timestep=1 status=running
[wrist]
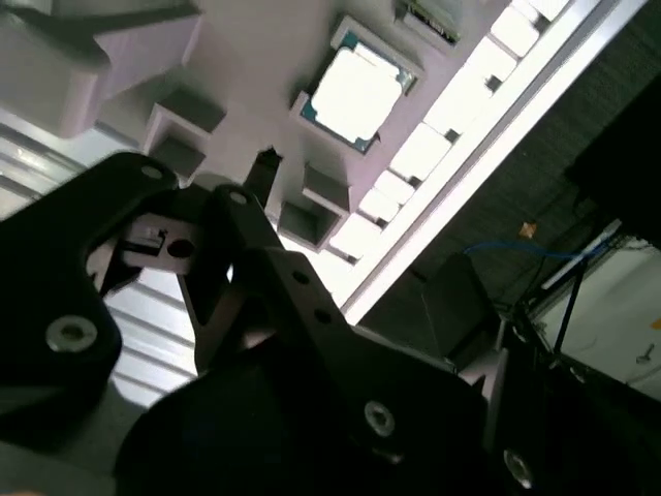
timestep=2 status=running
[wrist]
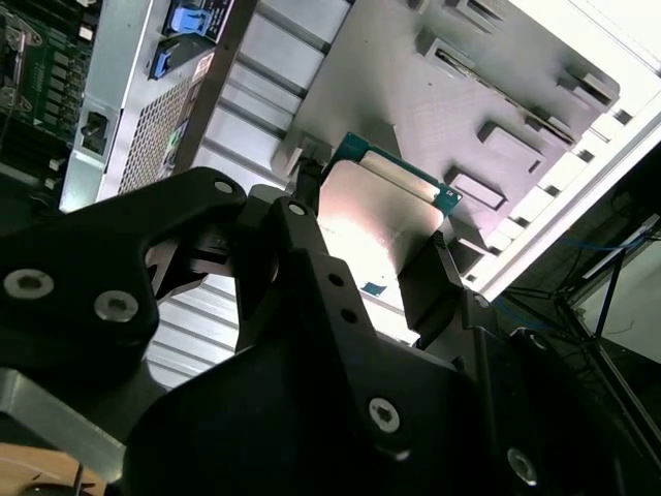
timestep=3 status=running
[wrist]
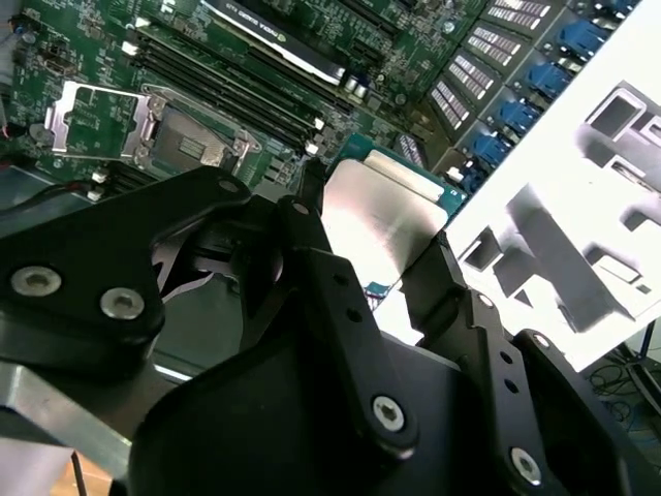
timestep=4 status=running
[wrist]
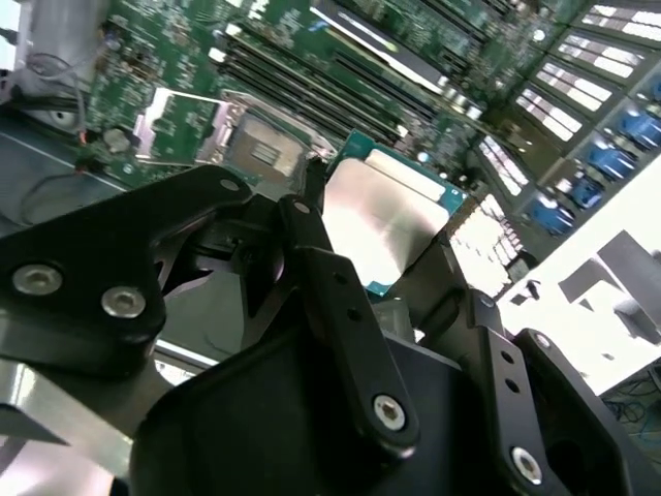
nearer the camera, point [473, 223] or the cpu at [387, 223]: cpu at [387, 223]
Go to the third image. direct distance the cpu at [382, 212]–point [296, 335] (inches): 2.9
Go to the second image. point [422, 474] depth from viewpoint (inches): 2.5
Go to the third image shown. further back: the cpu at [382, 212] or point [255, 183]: point [255, 183]
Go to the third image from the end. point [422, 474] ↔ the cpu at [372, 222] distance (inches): 4.1
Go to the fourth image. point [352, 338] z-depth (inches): 2.9
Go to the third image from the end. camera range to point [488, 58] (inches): 12.2
